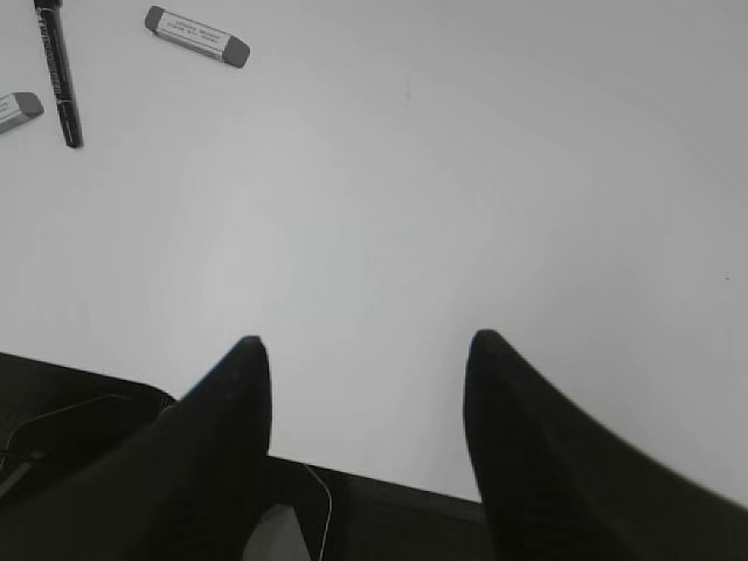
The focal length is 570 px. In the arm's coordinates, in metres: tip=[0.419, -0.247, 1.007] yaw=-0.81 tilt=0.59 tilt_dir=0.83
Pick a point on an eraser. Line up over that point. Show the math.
Eraser: at (19, 108)
Spot straight below the gripper: (380, 362)
Gap right in the picture: about -0.220 m
Gap up in the picture: about 0.155 m
Picture right, in the arm's axes = (cos(yaw), sin(yaw)) = (cos(-0.81), sin(-0.81)) = (0.689, -0.724)
Picture up, in the arm's axes = (-sin(yaw), cos(yaw)) = (0.724, 0.689)
Move = gap right * picture right + gap up * picture up = -0.220 * (0.689, -0.724) + 0.155 * (0.724, 0.689) = (-0.039, 0.266) m
New position = tip + move = (0.419, -0.247) + (-0.039, 0.266) = (0.380, 0.019) m
Distance to move = sqrt((-0.039)^2 + 0.266^2) = 0.269 m
Already lined up (within 0.02 m)? 0.269 >= 0.02, so no
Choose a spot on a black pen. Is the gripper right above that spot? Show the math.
Black pen: at (63, 90)
Spot straight below the gripper: (380, 362)
Gap right in the picture: about -0.194 m
Gap up in the picture: about 0.167 m
Picture right, in the arm's axes = (cos(yaw), sin(yaw)) = (cos(-0.81), sin(-0.81)) = (0.689, -0.724)
Picture up, in the arm's axes = (-sin(yaw), cos(yaw)) = (0.724, 0.689)
Move = gap right * picture right + gap up * picture up = -0.194 * (0.689, -0.724) + 0.167 * (0.724, 0.689) = (-0.013, 0.256) m
New position = tip + move = (0.419, -0.247) + (-0.013, 0.256) = (0.406, 0.009) m
Distance to move = sqrt((-0.013)^2 + 0.256^2) = 0.256 m
Lined up (within 0.02 m)? 0.256 >= 0.02, so no
